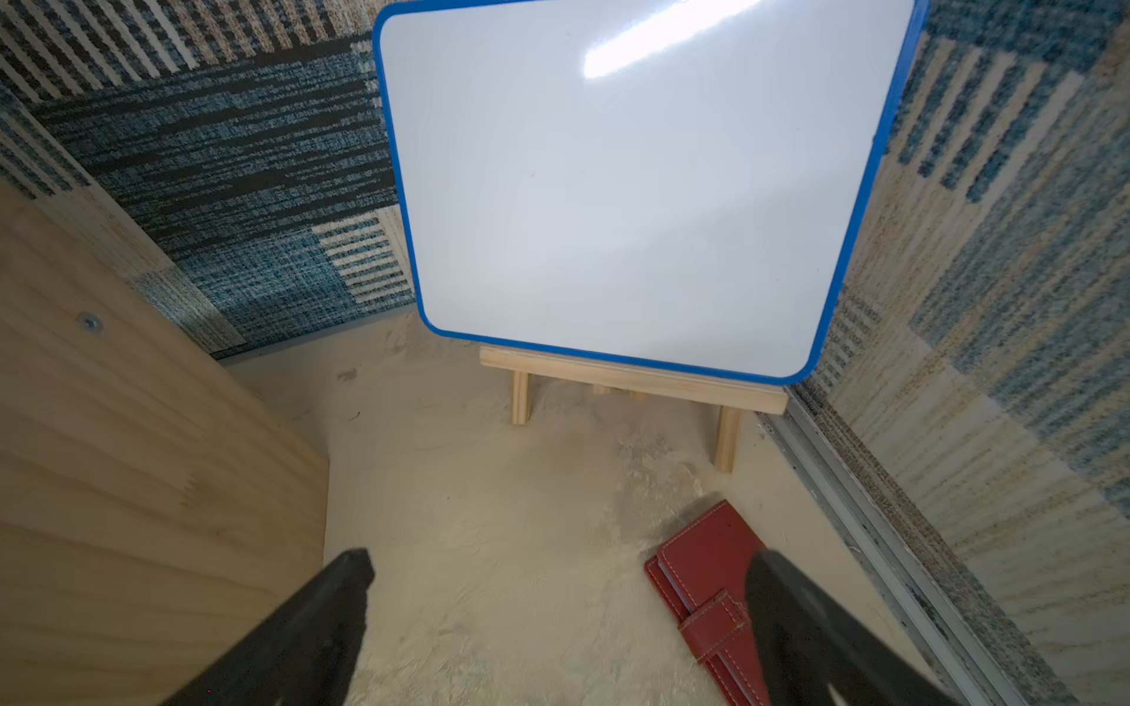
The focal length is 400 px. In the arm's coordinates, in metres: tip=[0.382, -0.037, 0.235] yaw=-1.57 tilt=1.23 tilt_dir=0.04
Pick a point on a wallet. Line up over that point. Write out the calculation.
Wallet: at (696, 567)
Going straight down, the gripper lands at: (598, 690)
Gap right in the picture ≈ 0.071 m
Gap up in the picture ≈ 0.059 m
Picture right, in the arm's axes = (cos(yaw), sin(yaw)) = (cos(-1.57), sin(-1.57)) = (0.001, -1.000)
Picture up, in the arm's axes = (-sin(yaw), cos(yaw)) = (1.000, 0.001)
Move = gap right × picture right + gap up × picture up = 0.071 × (0.001, -1.000) + 0.059 × (1.000, 0.001) = (0.059, -0.071) m
Goal = tip + move = (0.382, -0.037) + (0.059, -0.071) = (0.441, -0.108) m
Length of the move = √(0.059² + (-0.071)²) = 0.092 m
Already lined up (within 0.02 m)? 0.092 ≥ 0.02, so no
